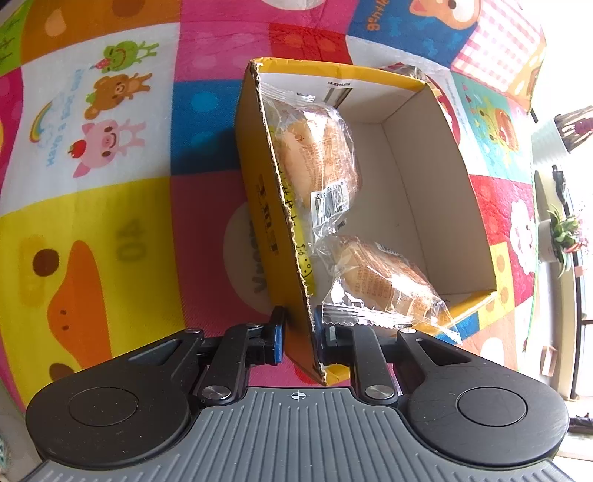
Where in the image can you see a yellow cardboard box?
(419, 174)

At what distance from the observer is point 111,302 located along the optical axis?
0.308 meters

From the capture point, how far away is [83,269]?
0.994ft

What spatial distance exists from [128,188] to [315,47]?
481 millimetres

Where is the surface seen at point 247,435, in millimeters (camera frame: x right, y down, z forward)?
(-11, 40, 50)

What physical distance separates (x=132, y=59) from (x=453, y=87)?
2.738 ft

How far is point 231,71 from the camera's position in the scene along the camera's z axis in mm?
432

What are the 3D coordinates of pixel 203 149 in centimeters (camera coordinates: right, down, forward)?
(-14.7, -14.8, 39.0)

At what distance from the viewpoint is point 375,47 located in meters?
0.567

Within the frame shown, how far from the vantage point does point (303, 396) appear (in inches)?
2.46

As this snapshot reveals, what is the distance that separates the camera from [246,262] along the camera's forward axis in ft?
1.240

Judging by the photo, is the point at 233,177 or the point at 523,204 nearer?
the point at 233,177

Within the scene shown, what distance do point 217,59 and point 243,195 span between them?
0.963ft

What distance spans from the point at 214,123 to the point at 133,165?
5.64 inches

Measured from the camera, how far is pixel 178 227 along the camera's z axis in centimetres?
35.8

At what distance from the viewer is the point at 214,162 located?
1.286 feet

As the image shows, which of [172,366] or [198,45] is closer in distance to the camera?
[172,366]

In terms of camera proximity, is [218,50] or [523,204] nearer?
[218,50]
